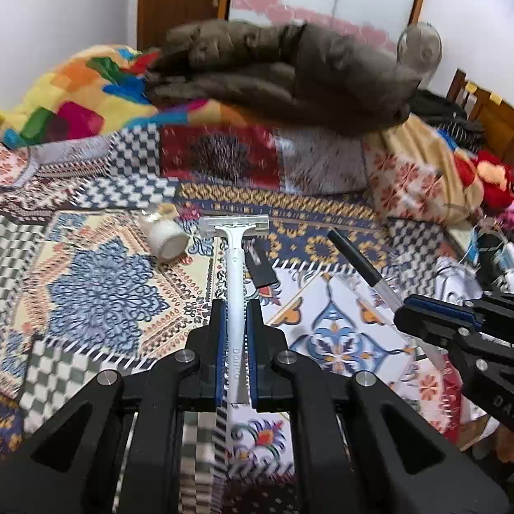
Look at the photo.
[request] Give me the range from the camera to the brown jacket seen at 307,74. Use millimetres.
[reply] about 304 millimetres
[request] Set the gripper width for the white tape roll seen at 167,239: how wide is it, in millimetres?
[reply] about 36 millimetres
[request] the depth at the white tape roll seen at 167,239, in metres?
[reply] about 0.227 metres
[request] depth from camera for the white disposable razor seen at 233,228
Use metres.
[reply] about 0.147 metres
